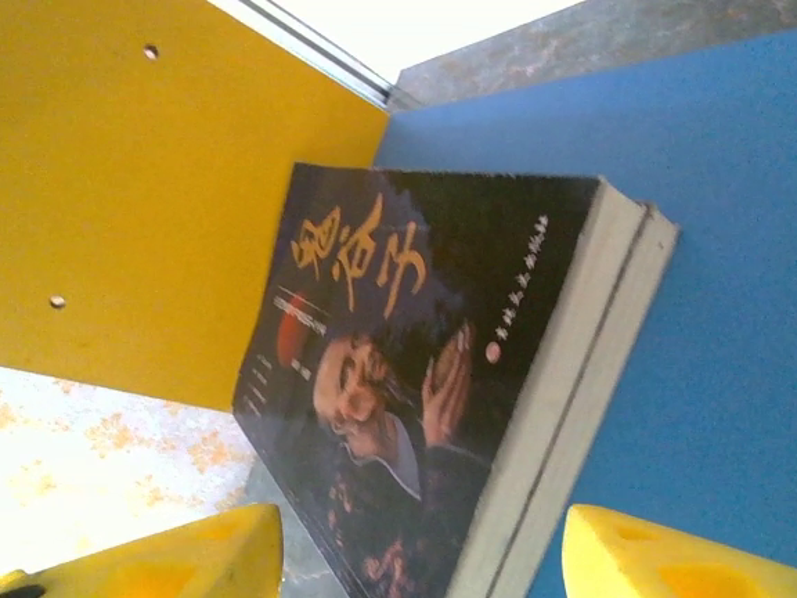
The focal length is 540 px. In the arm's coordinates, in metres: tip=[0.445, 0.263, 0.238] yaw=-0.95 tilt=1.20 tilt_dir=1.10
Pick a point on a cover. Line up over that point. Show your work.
Cover: pixel (415, 283)
Where the gripper would land: (649, 561)
Offset right in the image ≈ -0.049 m
Offset up in the image ≈ 0.094 m
Image right, in the arm's axes = (cos(yaw), sin(yaw)) = (cos(-0.95), sin(-0.95)) = (0.582, -0.813)
Image up, in the arm's axes = (-sin(yaw), cos(yaw)) = (0.813, 0.582)
Move = offset right × image right + offset up × image up = -0.049 × (0.582, -0.813) + 0.094 × (0.813, 0.582) = (0.048, 0.095) m
Goal = tip + move = (0.445, 0.263) + (0.048, 0.095) = (0.493, 0.358) m
Length of the move = √(0.048² + 0.095²) = 0.106 m
Lined up before the move (within 0.02 m)? 0.106 ≥ 0.02, so no
